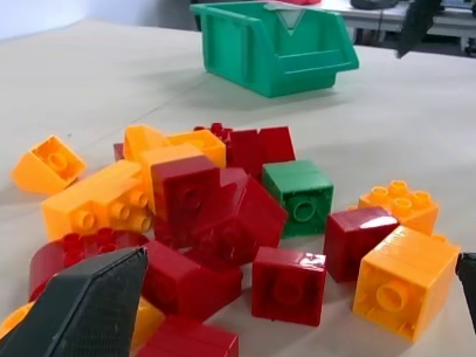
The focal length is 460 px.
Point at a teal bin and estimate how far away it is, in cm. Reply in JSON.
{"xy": [268, 59], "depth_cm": 46.7}
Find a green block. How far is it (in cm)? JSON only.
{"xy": [302, 189], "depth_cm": 24.1}
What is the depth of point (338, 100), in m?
0.489
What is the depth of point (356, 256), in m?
0.212
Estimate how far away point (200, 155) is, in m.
0.227
